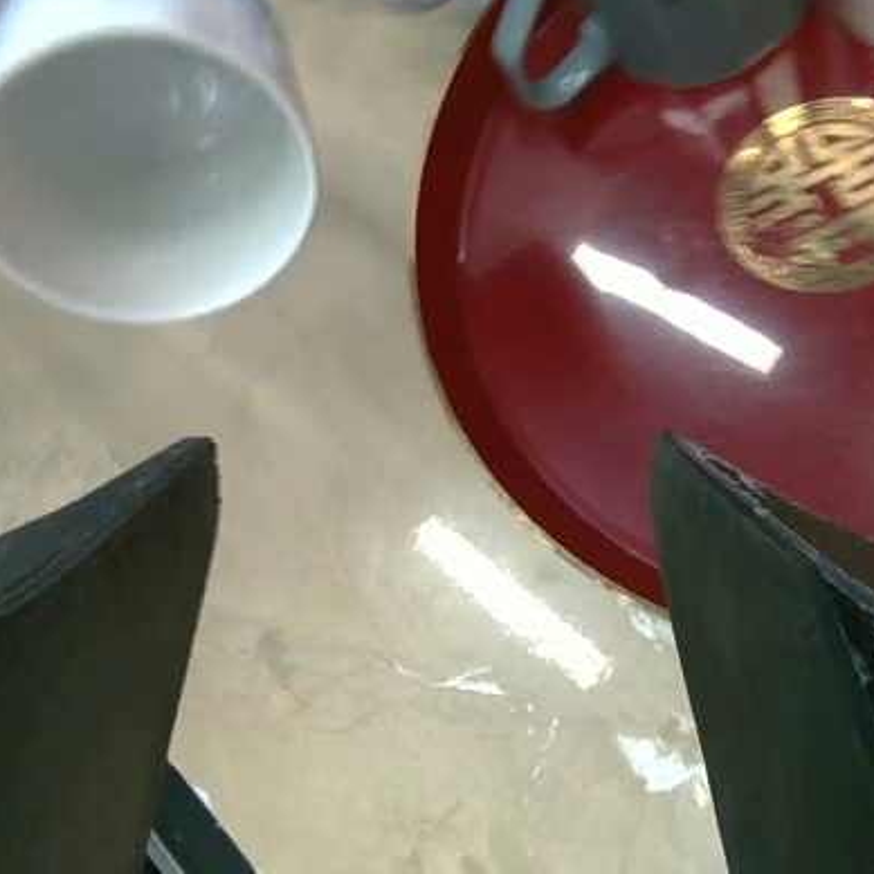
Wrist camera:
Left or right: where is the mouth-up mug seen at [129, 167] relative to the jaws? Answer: left
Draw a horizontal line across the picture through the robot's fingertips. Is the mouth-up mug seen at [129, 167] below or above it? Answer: above
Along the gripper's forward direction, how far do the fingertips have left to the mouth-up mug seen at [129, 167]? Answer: roughly 125 millimetres
